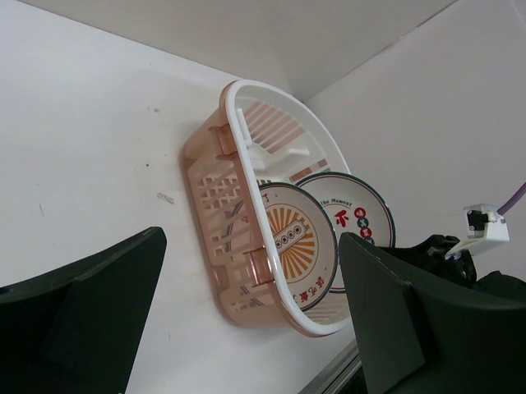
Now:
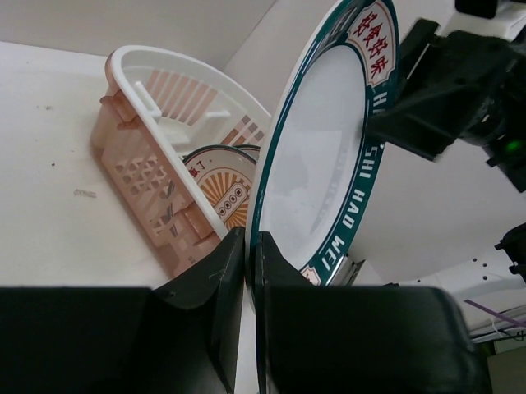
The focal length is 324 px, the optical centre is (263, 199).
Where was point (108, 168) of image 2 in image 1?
[191, 180]
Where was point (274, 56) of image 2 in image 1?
[364, 101]
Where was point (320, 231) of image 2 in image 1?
hidden
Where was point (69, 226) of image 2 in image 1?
[146, 226]
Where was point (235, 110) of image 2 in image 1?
[315, 151]
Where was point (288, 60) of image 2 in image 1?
[377, 110]
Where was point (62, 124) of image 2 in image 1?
[163, 127]
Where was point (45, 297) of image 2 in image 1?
on the gripper
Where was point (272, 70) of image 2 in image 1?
[358, 114]
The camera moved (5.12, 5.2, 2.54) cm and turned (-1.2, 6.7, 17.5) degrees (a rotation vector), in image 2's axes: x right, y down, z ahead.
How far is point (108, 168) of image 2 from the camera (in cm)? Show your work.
Match in image 1: (191, 180)
Lens distortion: small
With the camera's turn undone = (191, 180) rotated by (1.2, -6.7, -17.5) degrees = (147, 202)
Shift in x = 147 - 108 = 39 px
Pixels from centre = 147 - 263 = -116 px
Depth = (focal length * move right - pixels from centre * move ahead) / shift = (324 * 5.12 - (-116) * 2.54) / 39 = (1658.88 - (-294.64)) / 39 = 1953.52 / 39 = 50.1 cm
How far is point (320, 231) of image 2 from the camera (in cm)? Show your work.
Match in image 1: hidden, so can't triangulate
Estimated depth: about 25.5 cm
